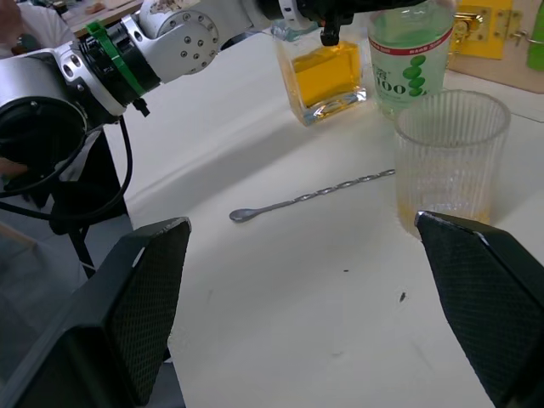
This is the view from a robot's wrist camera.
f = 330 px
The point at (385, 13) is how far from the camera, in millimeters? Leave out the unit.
299
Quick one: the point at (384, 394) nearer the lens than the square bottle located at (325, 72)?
yep
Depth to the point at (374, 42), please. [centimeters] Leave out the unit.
32.2
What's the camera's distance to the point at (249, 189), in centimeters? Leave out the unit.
35.7
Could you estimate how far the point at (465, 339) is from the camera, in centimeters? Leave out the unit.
7.9
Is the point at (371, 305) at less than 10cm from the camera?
nope
